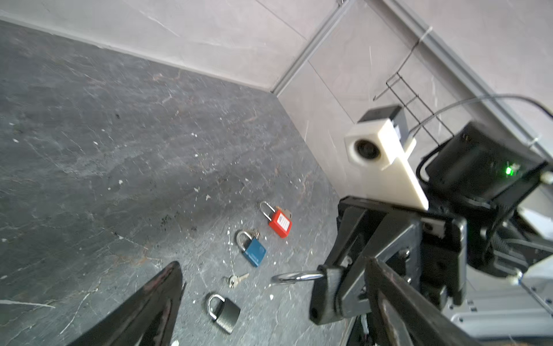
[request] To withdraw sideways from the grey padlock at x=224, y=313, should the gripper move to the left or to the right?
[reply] right
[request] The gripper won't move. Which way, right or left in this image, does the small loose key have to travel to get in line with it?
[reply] right
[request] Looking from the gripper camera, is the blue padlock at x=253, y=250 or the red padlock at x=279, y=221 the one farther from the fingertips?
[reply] the red padlock
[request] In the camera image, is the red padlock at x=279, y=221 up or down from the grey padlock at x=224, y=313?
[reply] up
